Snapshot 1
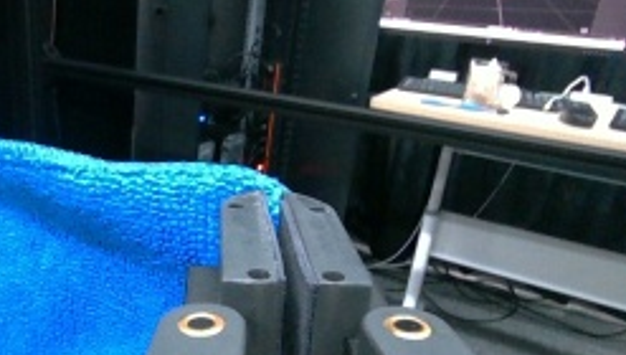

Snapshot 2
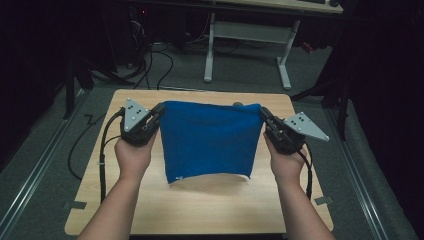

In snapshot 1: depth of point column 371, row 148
~6.8 feet
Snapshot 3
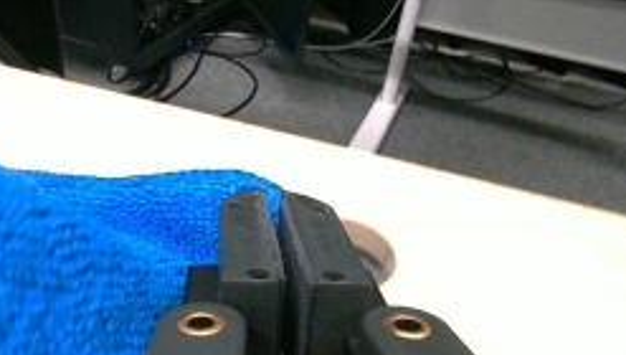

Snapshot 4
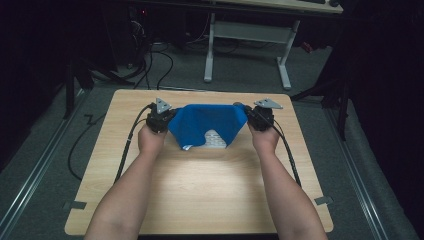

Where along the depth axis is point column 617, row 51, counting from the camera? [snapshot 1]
~4.8 feet
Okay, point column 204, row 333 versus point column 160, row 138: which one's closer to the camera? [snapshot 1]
Point column 204, row 333
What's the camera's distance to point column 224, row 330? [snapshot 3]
~0.2 feet
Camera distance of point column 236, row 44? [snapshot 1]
~6.8 feet
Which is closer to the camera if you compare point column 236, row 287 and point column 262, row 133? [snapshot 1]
Point column 236, row 287
